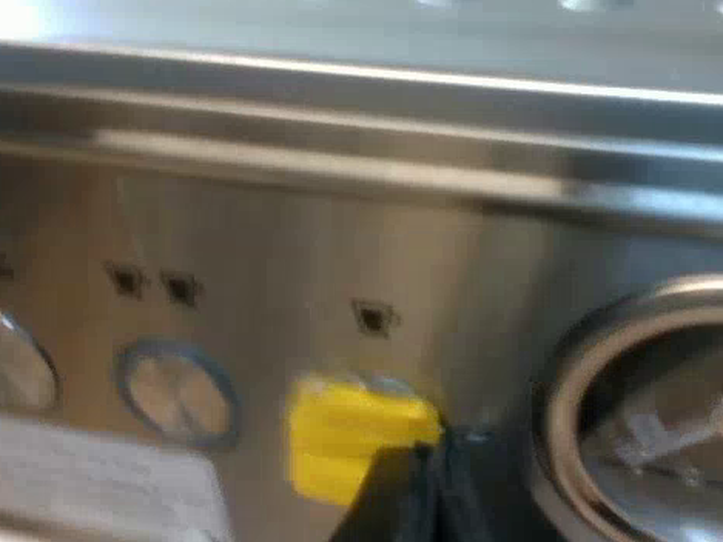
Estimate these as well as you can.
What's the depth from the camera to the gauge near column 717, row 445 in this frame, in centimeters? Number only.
10.8
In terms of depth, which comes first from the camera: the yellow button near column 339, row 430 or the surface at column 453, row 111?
surface at column 453, row 111
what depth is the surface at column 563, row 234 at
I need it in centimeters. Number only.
9.9
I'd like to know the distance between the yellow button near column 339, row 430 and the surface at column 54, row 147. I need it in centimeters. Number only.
4.9
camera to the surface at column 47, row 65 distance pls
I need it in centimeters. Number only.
11.2
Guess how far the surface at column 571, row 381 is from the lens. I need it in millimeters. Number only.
106
